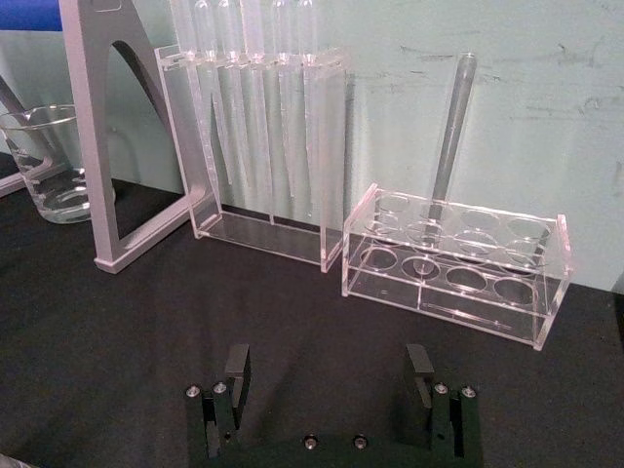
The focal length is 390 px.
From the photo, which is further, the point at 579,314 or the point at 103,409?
the point at 579,314

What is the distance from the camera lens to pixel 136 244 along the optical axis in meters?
0.38

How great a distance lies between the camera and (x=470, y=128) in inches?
12.08

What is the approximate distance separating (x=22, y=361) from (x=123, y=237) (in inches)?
6.61

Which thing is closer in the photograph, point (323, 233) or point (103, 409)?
point (103, 409)

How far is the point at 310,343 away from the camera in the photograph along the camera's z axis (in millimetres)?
288

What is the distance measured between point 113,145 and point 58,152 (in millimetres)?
118

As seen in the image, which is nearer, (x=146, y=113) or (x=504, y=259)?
(x=504, y=259)

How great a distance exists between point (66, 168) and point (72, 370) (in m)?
0.24

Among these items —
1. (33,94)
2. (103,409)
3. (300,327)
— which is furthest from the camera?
(33,94)

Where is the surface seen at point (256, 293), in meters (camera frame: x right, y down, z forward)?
(-0.046, 0.052, 0.335)

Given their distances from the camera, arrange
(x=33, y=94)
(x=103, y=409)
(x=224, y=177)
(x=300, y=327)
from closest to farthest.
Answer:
(x=103, y=409) → (x=300, y=327) → (x=224, y=177) → (x=33, y=94)

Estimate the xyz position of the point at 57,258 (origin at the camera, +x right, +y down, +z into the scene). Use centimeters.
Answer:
(-25.7, 2.5, 38.7)

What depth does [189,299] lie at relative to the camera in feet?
1.08

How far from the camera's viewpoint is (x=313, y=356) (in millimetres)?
278

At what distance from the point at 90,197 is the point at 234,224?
0.14 meters

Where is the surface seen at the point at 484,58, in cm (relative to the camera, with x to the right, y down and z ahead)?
(12.7, -12.9, 27.8)

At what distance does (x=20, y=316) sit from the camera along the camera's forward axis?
1.048 ft

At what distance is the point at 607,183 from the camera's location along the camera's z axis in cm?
28.5

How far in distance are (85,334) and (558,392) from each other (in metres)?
0.34

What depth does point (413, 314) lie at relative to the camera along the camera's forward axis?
0.31m

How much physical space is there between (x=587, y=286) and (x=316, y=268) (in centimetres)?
23.7

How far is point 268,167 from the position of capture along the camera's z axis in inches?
15.67
